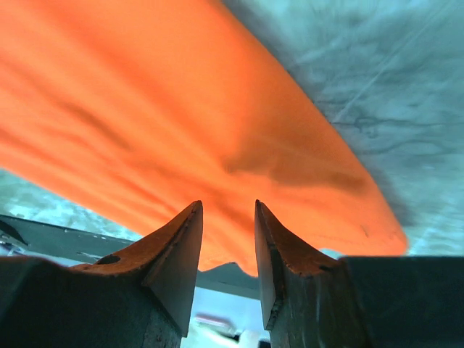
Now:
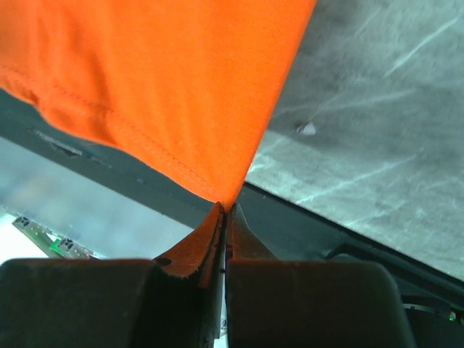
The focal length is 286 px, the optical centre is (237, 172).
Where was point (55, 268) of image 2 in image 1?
on the gripper
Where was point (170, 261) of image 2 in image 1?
on the gripper
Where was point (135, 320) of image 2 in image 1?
on the gripper
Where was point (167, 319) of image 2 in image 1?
on the gripper
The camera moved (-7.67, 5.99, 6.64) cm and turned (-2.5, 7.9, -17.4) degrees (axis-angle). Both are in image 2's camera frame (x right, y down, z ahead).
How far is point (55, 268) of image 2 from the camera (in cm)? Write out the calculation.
In image 1: it moves with the camera, so can't triangulate
Estimated depth ≈ 3.4 cm
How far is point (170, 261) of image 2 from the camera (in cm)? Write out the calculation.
In image 1: it moves with the camera, so can't triangulate
Estimated depth ≈ 7.5 cm
